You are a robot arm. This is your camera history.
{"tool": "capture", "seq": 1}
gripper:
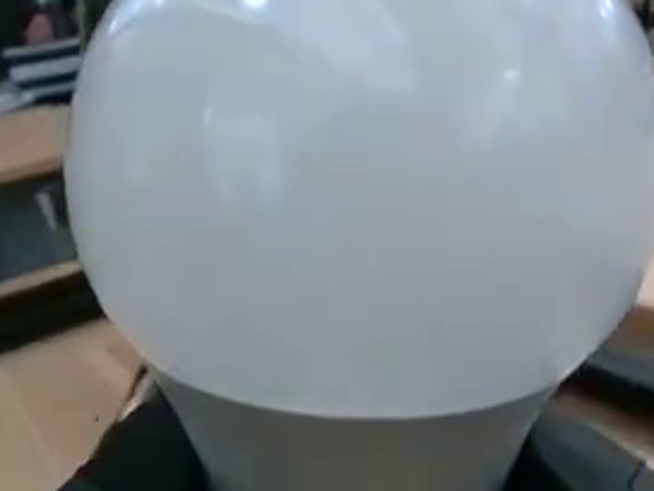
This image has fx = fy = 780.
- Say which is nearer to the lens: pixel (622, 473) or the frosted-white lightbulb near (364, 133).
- The frosted-white lightbulb near (364, 133)
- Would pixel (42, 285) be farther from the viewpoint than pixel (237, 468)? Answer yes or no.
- Yes
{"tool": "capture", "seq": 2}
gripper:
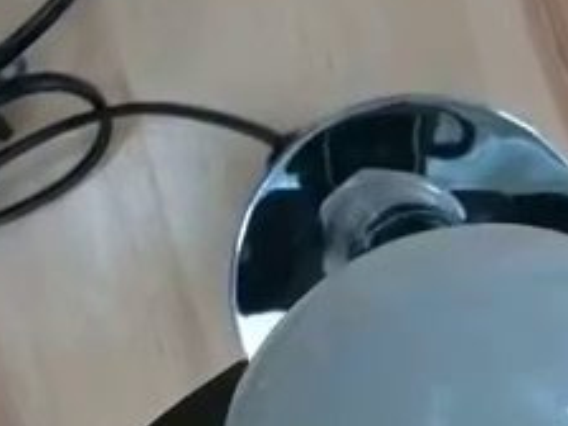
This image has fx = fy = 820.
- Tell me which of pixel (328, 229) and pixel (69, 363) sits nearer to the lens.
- Pixel (328, 229)
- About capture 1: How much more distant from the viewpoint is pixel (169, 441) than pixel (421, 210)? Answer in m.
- 0.025 m
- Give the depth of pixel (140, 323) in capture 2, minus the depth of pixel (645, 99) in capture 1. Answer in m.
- 0.171 m
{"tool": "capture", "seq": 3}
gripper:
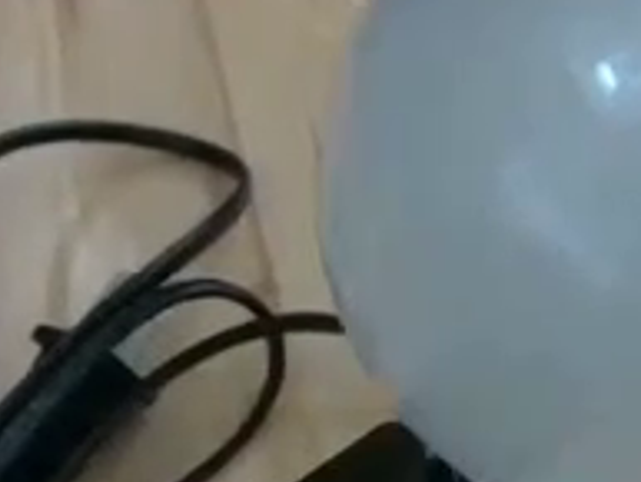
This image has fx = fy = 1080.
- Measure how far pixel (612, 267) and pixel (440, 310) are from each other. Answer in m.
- 0.013 m
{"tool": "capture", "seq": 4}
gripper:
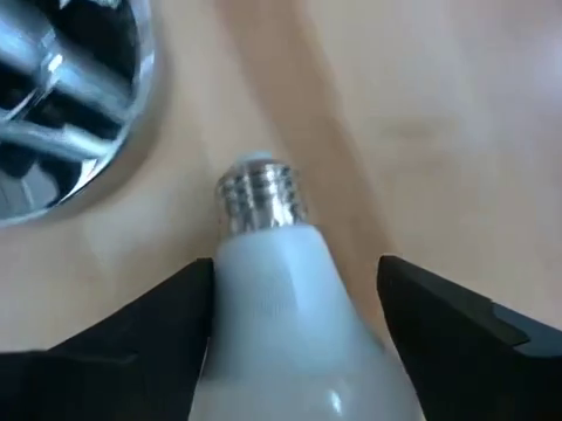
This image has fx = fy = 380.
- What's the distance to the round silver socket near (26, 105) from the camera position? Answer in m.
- 0.111 m
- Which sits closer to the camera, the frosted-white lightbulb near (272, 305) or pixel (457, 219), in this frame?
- The frosted-white lightbulb near (272, 305)
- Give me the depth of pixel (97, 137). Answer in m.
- 0.117 m
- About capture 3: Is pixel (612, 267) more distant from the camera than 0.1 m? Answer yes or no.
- No
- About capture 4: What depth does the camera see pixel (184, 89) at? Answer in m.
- 0.127 m
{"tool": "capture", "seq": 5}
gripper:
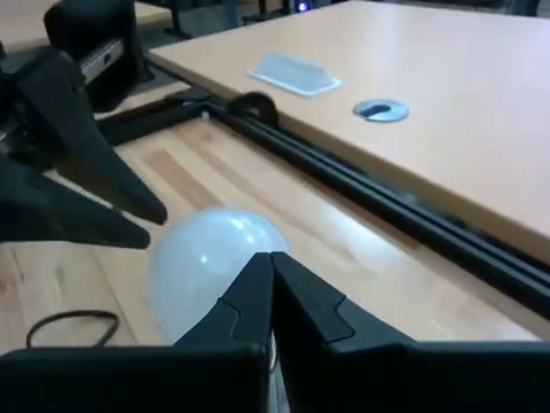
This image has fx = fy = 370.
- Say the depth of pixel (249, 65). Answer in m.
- 0.751 m
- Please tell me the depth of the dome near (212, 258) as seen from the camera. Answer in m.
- 0.121 m
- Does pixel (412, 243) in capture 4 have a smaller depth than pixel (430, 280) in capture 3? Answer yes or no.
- No
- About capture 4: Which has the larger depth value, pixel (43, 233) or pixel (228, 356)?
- Pixel (43, 233)
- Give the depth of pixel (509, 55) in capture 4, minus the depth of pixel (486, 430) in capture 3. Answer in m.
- 0.056 m
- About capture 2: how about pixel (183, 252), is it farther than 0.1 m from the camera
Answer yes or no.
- Yes
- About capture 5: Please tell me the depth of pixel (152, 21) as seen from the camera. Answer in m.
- 1.350 m
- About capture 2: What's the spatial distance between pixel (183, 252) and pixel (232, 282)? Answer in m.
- 0.019 m
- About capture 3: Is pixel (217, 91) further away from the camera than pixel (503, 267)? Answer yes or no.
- Yes
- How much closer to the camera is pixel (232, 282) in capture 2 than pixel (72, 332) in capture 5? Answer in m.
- 0.058 m
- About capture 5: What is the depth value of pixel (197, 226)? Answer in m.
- 0.130 m
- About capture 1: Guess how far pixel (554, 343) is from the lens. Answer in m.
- 0.061 m
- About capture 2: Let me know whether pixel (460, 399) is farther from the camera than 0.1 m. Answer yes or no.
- No
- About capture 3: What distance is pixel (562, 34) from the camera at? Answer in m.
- 0.070 m
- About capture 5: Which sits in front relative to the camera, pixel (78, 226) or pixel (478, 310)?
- Pixel (78, 226)
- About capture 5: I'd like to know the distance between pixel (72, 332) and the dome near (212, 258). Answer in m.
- 0.222 m
